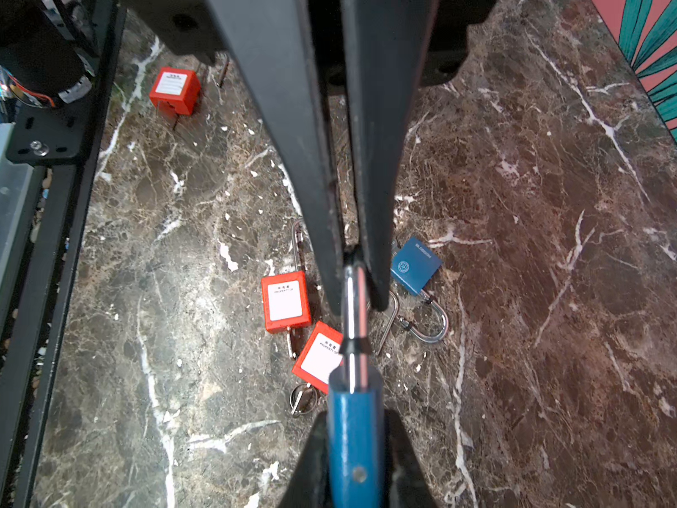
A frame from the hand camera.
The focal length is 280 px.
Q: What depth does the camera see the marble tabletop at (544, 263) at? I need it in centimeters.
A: 29.4 cm.
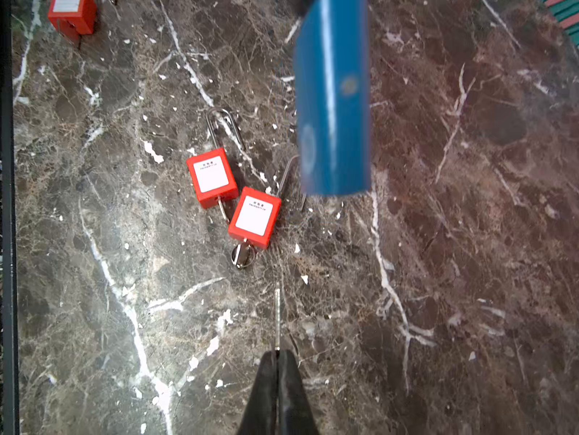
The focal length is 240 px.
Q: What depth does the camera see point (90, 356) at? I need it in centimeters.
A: 19.7 cm.
